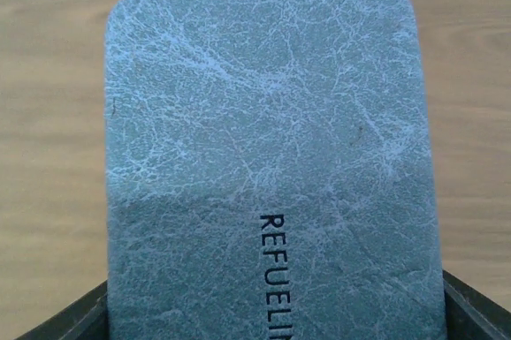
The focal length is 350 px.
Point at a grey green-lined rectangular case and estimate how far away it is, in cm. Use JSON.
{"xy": [274, 228], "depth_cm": 7.3}
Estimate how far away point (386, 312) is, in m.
0.073
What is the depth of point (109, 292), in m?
0.070
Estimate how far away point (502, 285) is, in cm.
15.1
